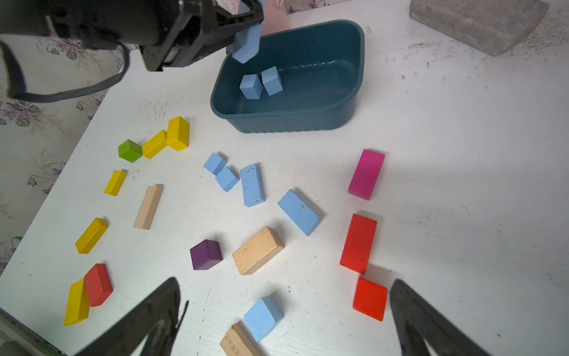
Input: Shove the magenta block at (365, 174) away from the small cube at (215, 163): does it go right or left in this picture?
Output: right
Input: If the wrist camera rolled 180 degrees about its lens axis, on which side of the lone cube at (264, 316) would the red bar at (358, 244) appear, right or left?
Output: left
